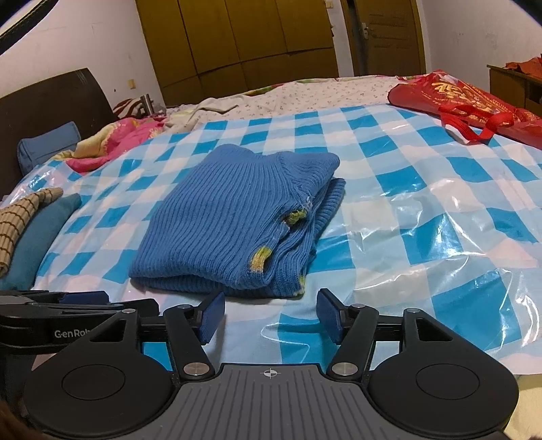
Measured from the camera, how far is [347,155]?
368 mm

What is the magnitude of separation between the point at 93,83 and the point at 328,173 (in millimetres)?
1673

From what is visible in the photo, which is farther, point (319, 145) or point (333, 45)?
point (333, 45)

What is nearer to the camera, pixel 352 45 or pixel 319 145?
pixel 319 145

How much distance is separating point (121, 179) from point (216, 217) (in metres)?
0.437

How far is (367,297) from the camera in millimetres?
160

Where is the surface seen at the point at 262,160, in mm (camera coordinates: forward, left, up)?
(299, 12, 91)

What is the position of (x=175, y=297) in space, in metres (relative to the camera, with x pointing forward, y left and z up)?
(0.205, 0.085, -0.054)

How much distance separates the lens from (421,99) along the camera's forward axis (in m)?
0.439

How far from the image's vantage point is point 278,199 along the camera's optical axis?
217mm

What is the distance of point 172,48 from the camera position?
1.712 m

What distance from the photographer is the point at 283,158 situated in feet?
0.948

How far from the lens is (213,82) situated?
76.63 inches

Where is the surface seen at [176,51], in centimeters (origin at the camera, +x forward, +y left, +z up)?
(173.4, 87.1, 166.9)

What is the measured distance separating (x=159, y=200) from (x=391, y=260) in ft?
1.104

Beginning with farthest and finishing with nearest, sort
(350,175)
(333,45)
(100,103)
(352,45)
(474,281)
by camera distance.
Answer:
1. (352,45)
2. (333,45)
3. (100,103)
4. (350,175)
5. (474,281)

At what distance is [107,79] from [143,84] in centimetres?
48.0

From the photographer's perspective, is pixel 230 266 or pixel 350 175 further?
pixel 350 175

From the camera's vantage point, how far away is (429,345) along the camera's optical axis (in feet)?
0.197

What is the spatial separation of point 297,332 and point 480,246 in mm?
181

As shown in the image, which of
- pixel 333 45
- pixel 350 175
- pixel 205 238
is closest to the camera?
pixel 205 238

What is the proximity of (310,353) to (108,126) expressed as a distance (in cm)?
106.6

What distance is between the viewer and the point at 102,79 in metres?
1.236
